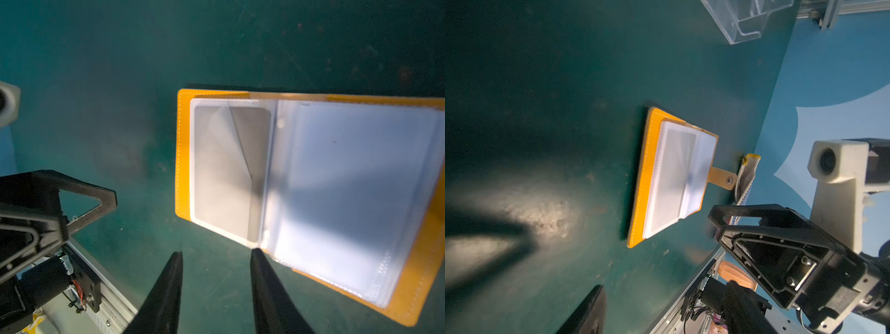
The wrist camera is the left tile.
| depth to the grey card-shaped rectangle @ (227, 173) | 0.140 m. |
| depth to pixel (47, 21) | 0.229 m. |
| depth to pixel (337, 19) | 0.094 m. |
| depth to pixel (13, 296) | 0.285 m. |
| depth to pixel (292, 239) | 0.126 m. |
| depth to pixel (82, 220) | 0.154 m. |
